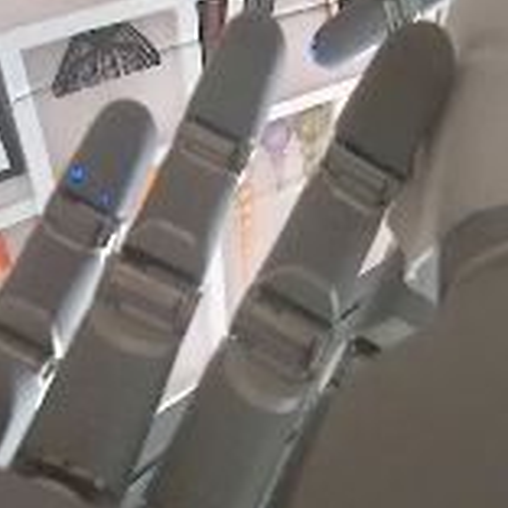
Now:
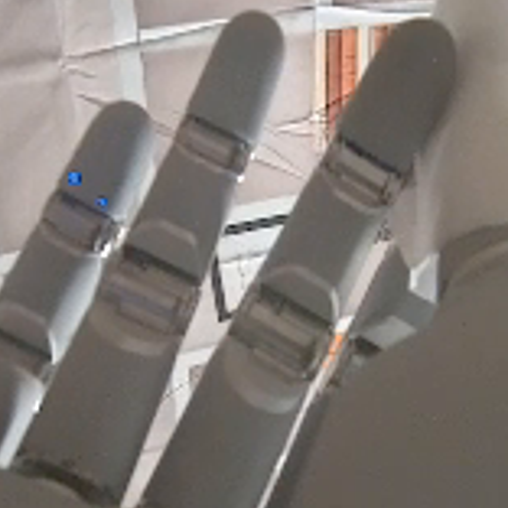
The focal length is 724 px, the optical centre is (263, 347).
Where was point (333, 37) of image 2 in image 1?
out of view
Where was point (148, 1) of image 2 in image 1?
out of view
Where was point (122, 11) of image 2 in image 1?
out of view
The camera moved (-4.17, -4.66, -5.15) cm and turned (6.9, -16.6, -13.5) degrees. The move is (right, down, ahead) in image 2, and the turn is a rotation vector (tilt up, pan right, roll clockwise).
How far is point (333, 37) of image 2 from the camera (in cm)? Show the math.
Same point in image 1: out of view, so can't triangulate
Depth ~ 64.4 cm
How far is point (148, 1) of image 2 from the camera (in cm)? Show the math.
Same point in image 1: out of view, so can't triangulate
Depth ~ 58.6 cm
